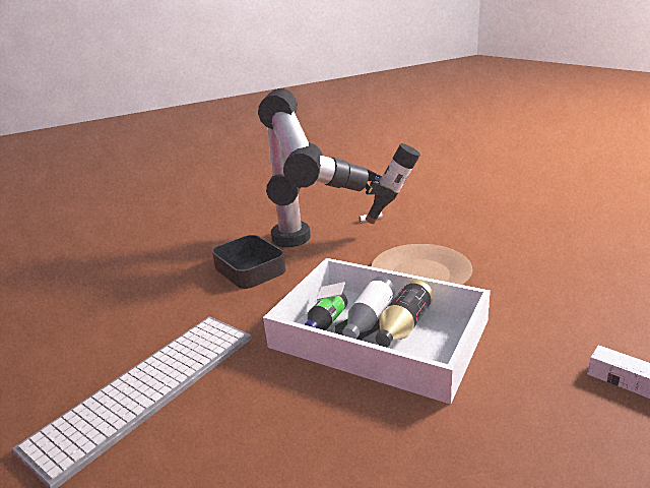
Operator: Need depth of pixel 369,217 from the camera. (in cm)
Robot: around 141.5 centimeters
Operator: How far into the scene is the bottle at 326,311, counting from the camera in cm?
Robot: around 105.5 centimeters
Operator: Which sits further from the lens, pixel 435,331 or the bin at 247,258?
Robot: the bin at 247,258
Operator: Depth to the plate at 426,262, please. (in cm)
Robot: around 129.3 centimeters
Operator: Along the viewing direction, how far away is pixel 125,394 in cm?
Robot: around 93.2 centimeters
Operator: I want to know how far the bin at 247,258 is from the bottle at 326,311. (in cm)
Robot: around 41.1 centimeters
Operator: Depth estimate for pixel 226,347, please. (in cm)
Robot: around 103.0 centimeters
